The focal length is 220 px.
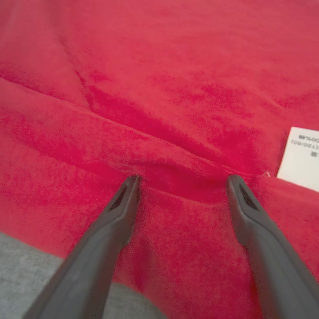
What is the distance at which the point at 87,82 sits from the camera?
157mm

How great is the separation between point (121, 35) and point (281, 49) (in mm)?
121

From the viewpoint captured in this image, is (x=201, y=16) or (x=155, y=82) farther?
(x=201, y=16)

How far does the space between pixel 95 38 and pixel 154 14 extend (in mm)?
50

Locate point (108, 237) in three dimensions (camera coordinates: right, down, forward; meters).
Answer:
(-0.017, 0.027, 0.076)

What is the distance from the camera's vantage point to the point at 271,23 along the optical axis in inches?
6.67

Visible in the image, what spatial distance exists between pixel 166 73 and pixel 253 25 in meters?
0.085

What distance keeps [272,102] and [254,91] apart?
0.55 inches

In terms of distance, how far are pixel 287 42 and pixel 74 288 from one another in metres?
0.201

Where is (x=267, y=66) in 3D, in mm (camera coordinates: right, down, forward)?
(77, -67, 151)

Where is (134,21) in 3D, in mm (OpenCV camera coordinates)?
(-19, -105, 178)

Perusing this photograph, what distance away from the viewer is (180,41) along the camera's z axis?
0.167 meters

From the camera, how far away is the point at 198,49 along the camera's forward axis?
0.536 feet

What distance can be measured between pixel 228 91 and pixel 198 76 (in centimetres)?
2.4

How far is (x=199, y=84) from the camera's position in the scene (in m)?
0.148

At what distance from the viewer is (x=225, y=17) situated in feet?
0.571

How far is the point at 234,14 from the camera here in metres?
0.174

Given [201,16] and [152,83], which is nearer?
[152,83]

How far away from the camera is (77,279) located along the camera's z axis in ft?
0.202

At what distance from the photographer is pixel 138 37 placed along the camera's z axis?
0.561 ft
